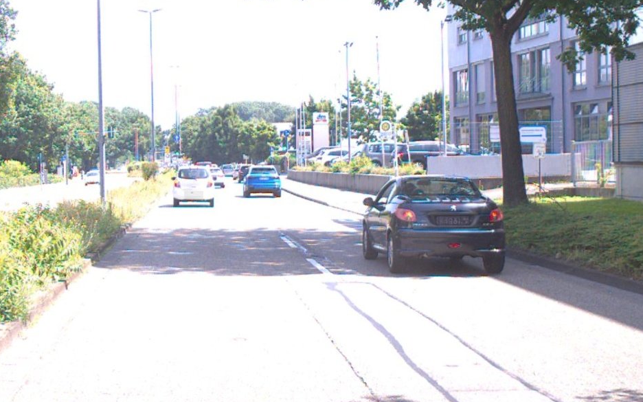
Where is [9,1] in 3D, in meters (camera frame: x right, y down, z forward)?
(-16.77, -10.19, 58.18)

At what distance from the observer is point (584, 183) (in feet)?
128

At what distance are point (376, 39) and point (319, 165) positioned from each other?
25.1 m

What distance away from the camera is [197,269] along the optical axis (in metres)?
16.3

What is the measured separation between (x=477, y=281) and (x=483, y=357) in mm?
6014

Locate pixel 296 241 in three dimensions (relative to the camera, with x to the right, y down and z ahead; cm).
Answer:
(-53, 79, 2279)

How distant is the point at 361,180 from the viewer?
57.6 m

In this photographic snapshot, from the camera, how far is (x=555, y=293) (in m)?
13.8

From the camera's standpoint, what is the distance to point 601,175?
122 feet

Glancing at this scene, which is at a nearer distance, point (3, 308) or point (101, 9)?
point (3, 308)

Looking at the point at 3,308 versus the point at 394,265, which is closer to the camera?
the point at 3,308

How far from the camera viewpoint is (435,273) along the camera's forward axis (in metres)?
16.1

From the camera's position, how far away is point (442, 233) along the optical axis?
1528 centimetres

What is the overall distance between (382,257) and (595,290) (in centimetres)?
459

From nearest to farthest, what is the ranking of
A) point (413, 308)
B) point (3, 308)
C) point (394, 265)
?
point (3, 308) < point (413, 308) < point (394, 265)

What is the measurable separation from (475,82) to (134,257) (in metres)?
60.9

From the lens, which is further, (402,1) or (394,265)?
(402,1)

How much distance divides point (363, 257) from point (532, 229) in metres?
2.89

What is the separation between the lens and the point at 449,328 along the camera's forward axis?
1076 centimetres

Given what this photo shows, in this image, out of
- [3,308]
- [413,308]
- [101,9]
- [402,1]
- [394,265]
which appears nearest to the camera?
[3,308]

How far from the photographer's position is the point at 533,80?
6791 cm

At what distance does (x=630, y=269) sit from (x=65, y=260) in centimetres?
735

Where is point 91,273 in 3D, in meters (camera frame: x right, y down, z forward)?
(-3.27, 0.98, 15.59)
